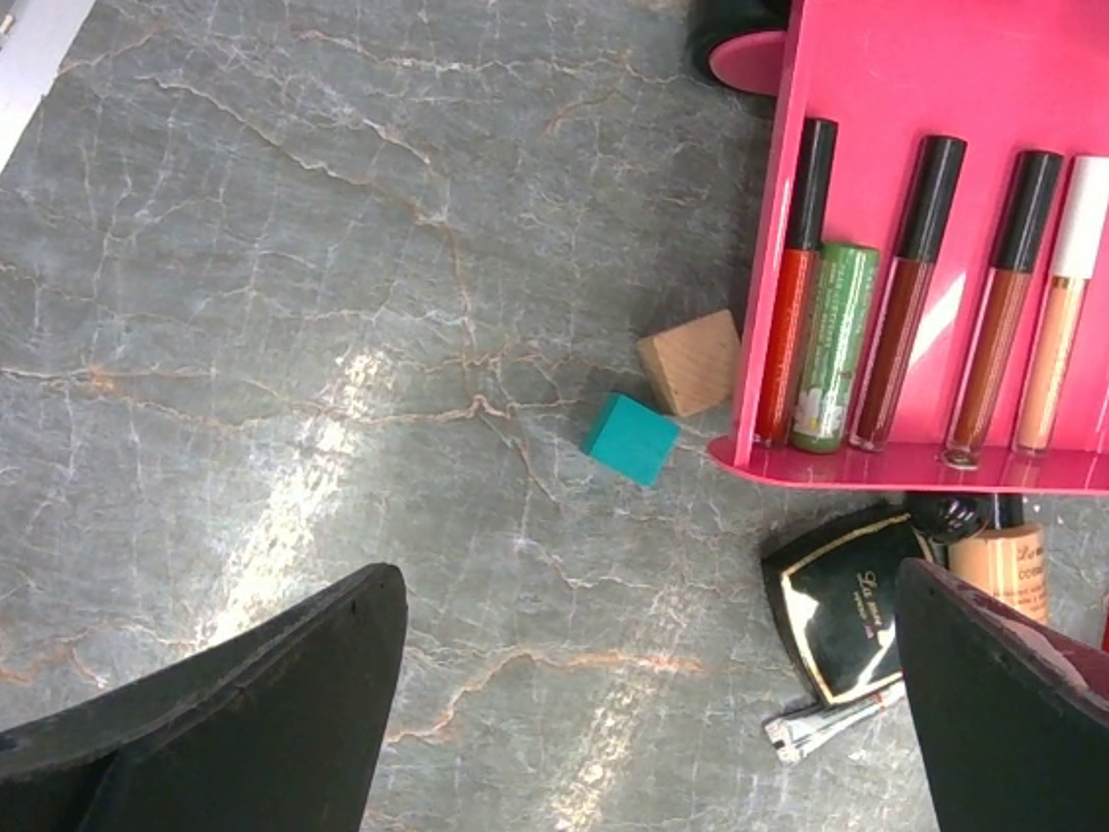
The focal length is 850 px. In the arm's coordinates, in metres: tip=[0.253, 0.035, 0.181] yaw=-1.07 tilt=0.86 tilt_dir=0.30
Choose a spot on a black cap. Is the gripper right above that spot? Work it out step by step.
Black cap: at (941, 156)
Where the gripper would land: (544, 501)
Error right in the picture ≈ 0.116 m
Error up in the picture ≈ 0.112 m
Picture right, in the arm's axes = (cos(yaw), sin(yaw)) = (cos(-1.07), sin(-1.07)) = (0.480, -0.877)
Picture up, in the arm's axes = (-sin(yaw), cos(yaw)) = (0.877, 0.480)
Move = error right × picture right + error up × picture up = 0.116 × (0.480, -0.877) + 0.112 × (0.877, 0.480) = (0.154, -0.048) m
Target = tip + move = (0.253, 0.035) + (0.154, -0.048) = (0.407, -0.013) m
Distance to move = √(0.154² + (-0.048)²) = 0.161 m
Lined up (within 0.02 m)? 0.161 ≥ 0.02, so no
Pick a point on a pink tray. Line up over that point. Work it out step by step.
Pink tray: at (1074, 77)
Where the gripper would land: (544, 501)
Error right in the picture ≈ 0.165 m
Error up in the picture ≈ 0.140 m
Picture right, in the arm's axes = (cos(yaw), sin(yaw)) = (cos(-1.07), sin(-1.07)) = (0.480, -0.877)
Picture up, in the arm's axes = (-sin(yaw), cos(yaw)) = (0.877, 0.480)
Move = error right × picture right + error up × picture up = 0.165 × (0.480, -0.877) + 0.140 × (0.877, 0.480) = (0.202, -0.078) m
Target = tip + move = (0.253, 0.035) + (0.202, -0.078) = (0.455, -0.043) m
Distance to move = √(0.202² + (-0.078)²) = 0.217 m
Lined up before moving (within 0.02 m)? 0.217 ≥ 0.02, so no
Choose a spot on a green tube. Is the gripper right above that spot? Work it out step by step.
Green tube: at (848, 263)
Where the gripper would land: (544, 501)
Error right in the picture ≈ 0.088 m
Error up in the picture ≈ 0.077 m
Picture right, in the arm's axes = (cos(yaw), sin(yaw)) = (cos(-1.07), sin(-1.07)) = (0.480, -0.877)
Picture up, in the arm's axes = (-sin(yaw), cos(yaw)) = (0.877, 0.480)
Move = error right × picture right + error up × picture up = 0.088 × (0.480, -0.877) + 0.077 × (0.877, 0.480) = (0.110, -0.040) m
Target = tip + move = (0.253, 0.035) + (0.110, -0.040) = (0.363, -0.005) m
Distance to move = √(0.110² + (-0.040)²) = 0.117 m
Lined up (within 0.02 m)? 0.117 ≥ 0.02, so no
